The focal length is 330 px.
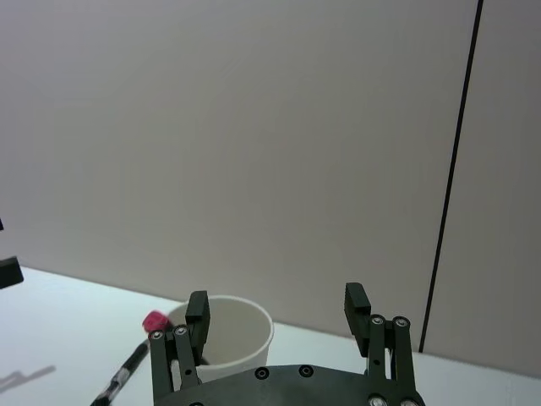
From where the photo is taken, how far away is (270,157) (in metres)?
0.39

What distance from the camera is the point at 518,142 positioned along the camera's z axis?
0.992 feet

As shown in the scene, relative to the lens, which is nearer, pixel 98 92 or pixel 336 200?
pixel 336 200

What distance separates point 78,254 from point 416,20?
0.55 m

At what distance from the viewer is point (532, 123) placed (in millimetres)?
295

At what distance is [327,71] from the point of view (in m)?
0.34

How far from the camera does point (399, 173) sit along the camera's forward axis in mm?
344

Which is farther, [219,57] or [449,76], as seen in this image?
[219,57]

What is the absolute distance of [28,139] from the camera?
1.626 ft

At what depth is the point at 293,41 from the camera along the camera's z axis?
0.34 m

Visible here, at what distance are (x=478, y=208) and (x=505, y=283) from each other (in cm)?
8.6

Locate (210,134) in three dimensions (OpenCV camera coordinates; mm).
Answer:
(-69, -83, 402)

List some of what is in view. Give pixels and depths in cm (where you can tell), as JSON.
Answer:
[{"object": "marker", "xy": [155, 321]}, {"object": "pen holder", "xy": [241, 334], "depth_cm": 28.4}]

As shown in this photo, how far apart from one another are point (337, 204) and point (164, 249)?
0.25 metres

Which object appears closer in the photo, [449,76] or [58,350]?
[449,76]

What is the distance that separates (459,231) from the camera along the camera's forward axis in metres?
0.34

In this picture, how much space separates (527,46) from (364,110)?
141 millimetres

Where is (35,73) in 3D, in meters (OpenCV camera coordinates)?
(-0.322, -0.181, 0.458)
